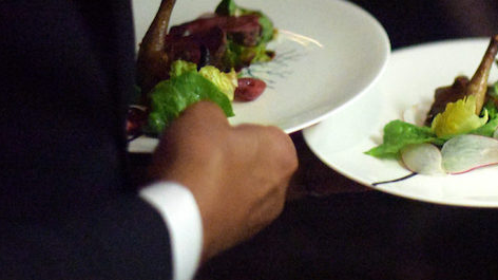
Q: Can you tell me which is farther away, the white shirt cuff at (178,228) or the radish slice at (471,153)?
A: the radish slice
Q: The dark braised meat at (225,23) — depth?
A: approx. 1.095m
